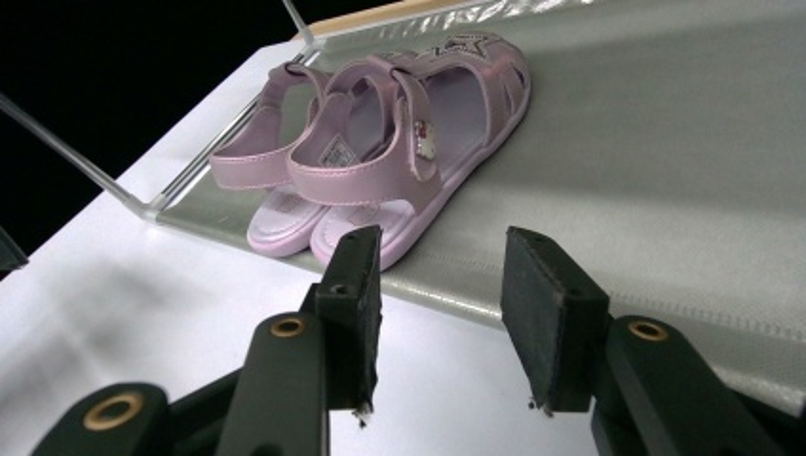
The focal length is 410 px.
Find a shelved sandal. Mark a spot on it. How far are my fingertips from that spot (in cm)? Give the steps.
Where the fingertips would meet: at (435, 251), depth ≈ 11.2 cm
Shelved sandal: at (451, 99), depth ≈ 26.4 cm
Ahead = object depth - fingertip depth = 26.4 - 11.2 = 15.2 cm
Right of the fingertips ≈ 2.3 cm
Down from the fingertips ≈ -8.8 cm
Distance = sqrt(ahead^2 + right^2 + down^2) = sqrt(15.2^2 + 2.3^2 + (-8.8)^2) = 17.7 cm
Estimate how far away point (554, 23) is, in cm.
27.7
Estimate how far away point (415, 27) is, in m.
0.367
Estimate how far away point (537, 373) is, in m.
0.082
